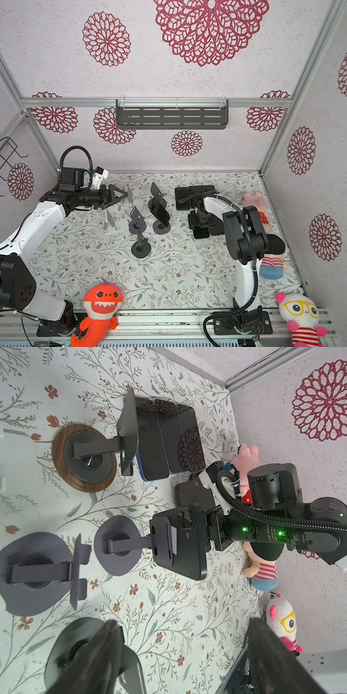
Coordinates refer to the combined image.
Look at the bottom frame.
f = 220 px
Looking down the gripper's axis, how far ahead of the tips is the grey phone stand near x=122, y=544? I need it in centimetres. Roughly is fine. 20 cm
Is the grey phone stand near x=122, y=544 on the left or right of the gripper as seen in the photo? left
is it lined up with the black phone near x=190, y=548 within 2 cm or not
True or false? false
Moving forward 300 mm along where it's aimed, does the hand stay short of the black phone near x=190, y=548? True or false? false
